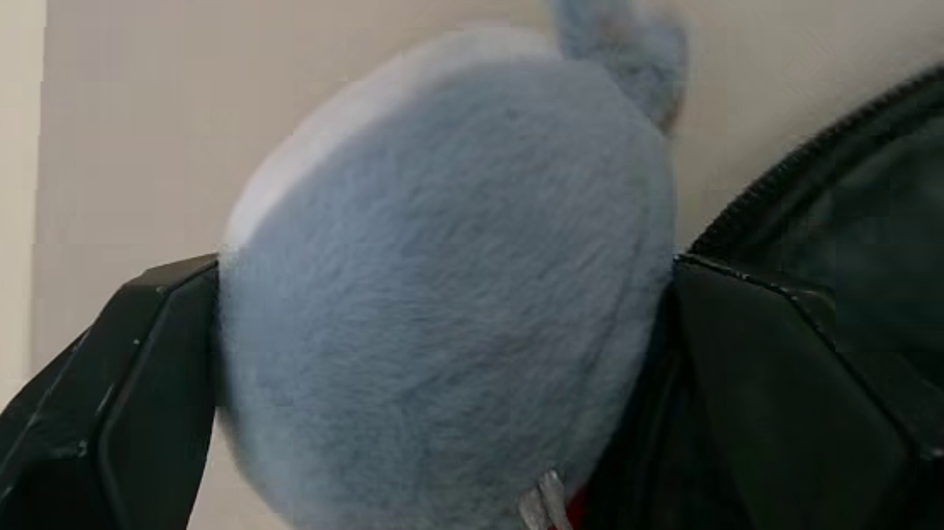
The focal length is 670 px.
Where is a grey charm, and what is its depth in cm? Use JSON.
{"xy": [453, 303], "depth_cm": 8.1}
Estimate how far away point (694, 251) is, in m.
0.112
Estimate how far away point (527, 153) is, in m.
0.084
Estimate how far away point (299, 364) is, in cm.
8.3
